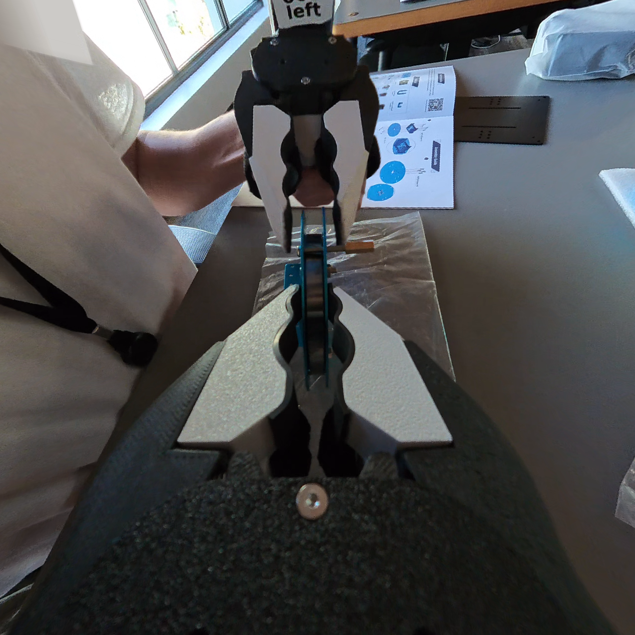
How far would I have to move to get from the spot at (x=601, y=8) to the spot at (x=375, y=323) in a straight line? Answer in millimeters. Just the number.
626
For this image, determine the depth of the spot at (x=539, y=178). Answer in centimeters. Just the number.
30.0
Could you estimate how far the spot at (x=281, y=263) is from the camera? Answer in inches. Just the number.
11.7
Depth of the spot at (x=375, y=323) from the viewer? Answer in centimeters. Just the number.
10.5
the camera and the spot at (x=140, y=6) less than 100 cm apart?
nope
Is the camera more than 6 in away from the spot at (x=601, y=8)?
yep
